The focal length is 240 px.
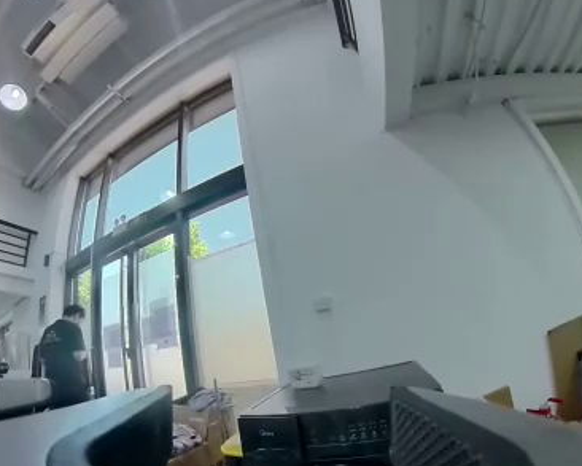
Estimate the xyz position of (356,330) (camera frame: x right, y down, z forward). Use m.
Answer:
(0.412, 0.582, 1.359)

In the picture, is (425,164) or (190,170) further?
(190,170)

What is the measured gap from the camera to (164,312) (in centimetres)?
230.1

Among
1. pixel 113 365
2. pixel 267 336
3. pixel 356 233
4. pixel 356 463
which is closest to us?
pixel 356 463

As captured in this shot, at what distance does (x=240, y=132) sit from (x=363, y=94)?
116.6 cm

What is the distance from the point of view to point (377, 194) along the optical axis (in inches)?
64.23

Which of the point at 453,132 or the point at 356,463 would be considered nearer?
the point at 356,463

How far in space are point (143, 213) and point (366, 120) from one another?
2.712 m

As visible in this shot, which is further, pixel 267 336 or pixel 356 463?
pixel 267 336

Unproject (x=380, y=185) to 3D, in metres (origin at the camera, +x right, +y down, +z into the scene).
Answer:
(0.624, -0.343, 1.650)

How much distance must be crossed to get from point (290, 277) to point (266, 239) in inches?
13.82

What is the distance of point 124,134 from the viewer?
12.346 feet

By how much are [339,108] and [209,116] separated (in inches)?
85.20

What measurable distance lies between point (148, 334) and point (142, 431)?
9.606 feet

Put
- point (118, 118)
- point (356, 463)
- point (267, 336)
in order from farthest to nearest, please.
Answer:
point (118, 118), point (267, 336), point (356, 463)

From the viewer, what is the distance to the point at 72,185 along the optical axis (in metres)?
4.017

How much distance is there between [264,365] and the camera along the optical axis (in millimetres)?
1772

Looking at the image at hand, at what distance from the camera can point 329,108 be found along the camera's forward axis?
203.9 cm

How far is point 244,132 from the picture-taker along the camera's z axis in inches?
89.16

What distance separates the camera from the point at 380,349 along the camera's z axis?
1274 millimetres

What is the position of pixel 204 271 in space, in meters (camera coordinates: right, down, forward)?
(-0.877, 0.370, 2.303)

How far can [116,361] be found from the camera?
2.311 meters

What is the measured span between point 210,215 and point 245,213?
445mm
